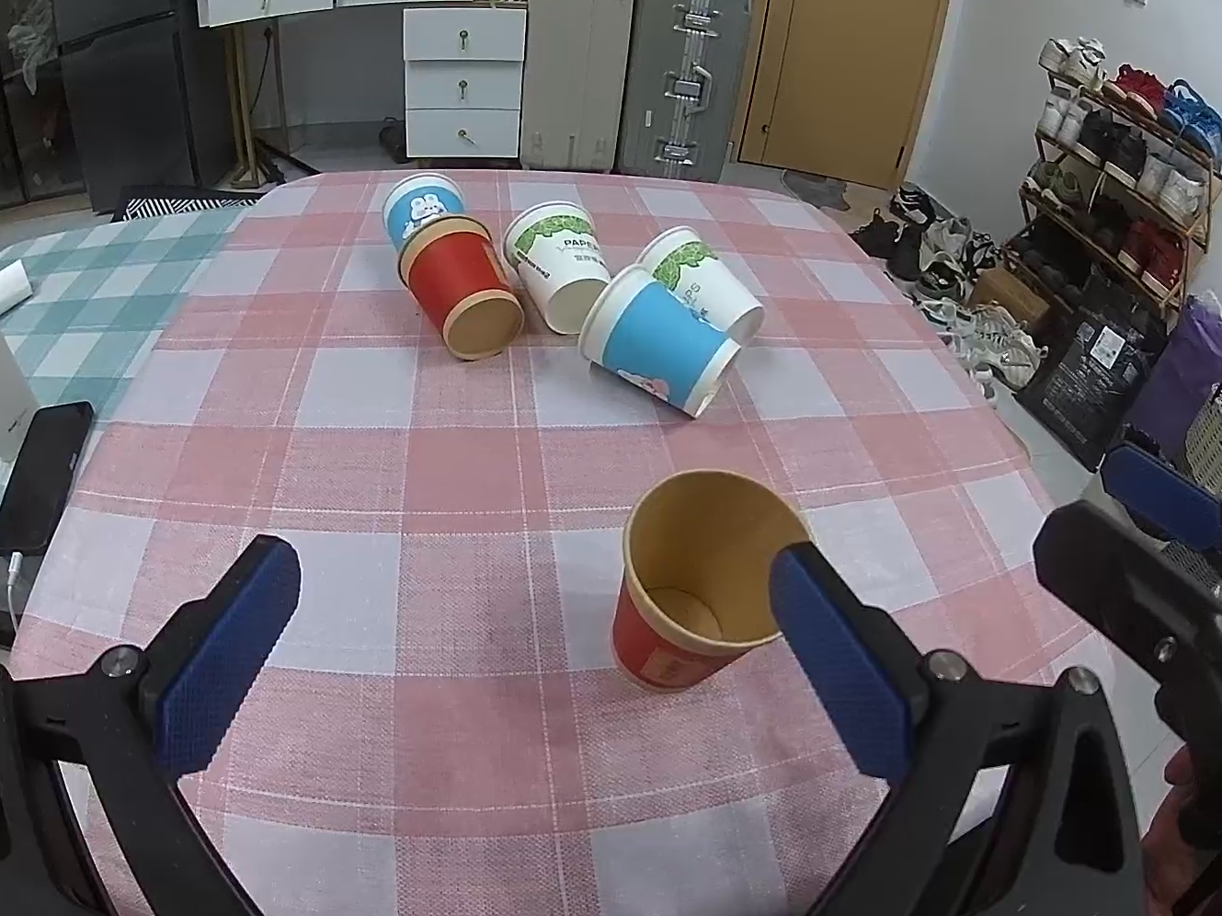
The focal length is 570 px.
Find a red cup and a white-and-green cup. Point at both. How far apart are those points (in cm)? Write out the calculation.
Red cup: at (453, 276), depth: about 36.9 cm
White-and-green cup: at (550, 243), depth: about 40.5 cm
Offset across the image: about 7.2 cm
Depth offset = 40.5 - 36.9 = 3.6 cm
Total distance = sqrt(offset across the image^2 + depth offset^2) = sqrt(7.2^2 + 3.6^2) = 8.0 cm
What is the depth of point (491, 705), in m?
0.22
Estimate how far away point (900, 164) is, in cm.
257.1
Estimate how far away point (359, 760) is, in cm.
19.2
